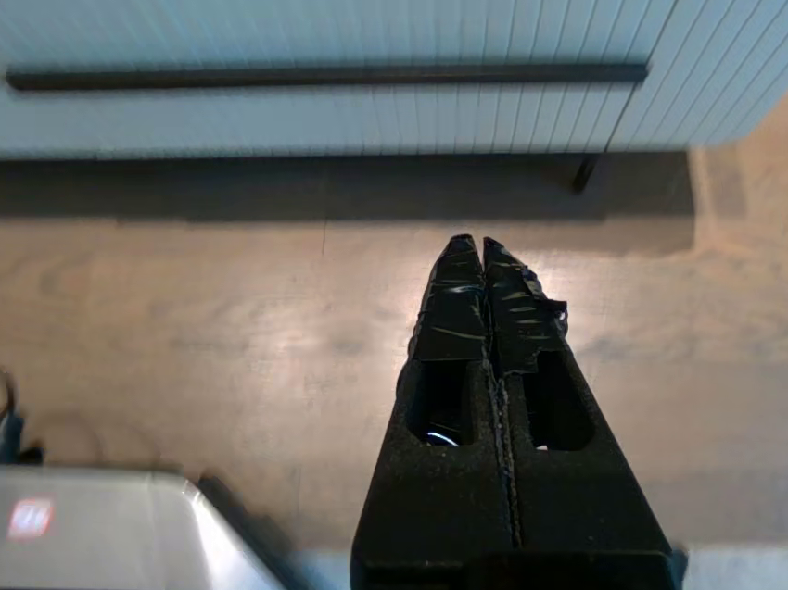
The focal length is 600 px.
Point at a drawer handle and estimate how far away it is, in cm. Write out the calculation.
Location: (327, 77)
Edges: (4, 80), (648, 71)
Size in pixels = √((648 - 4)² + (80 - 71)²) = 644 px
Real size ≈ 59.0 cm
Depth = focal length · real size / size in pixels = 600 · 59.0 / 644 = 55.0 cm
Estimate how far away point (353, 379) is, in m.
0.735
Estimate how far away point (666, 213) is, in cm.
77.4
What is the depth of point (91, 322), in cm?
77.5
